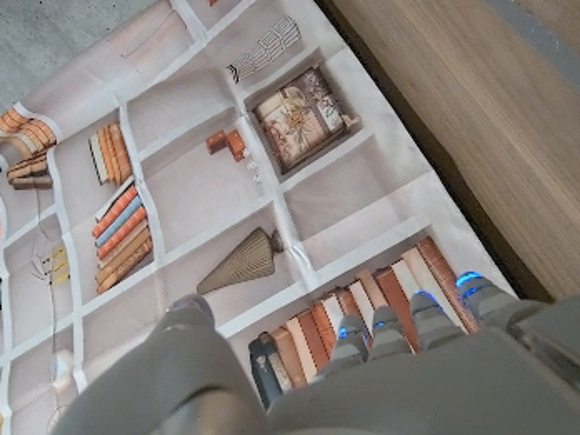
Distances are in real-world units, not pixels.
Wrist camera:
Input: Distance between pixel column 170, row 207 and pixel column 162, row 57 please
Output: About 0.314 metres.
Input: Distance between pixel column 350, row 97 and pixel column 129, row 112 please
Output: About 0.425 metres.
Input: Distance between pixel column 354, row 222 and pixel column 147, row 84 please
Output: About 0.523 metres.
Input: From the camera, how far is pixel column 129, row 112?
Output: About 0.719 metres.
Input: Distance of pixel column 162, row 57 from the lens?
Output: About 0.750 metres.
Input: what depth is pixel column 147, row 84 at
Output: About 0.756 metres.
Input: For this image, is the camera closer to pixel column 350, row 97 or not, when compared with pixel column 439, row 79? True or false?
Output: False.
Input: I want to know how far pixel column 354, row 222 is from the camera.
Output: About 0.467 metres.
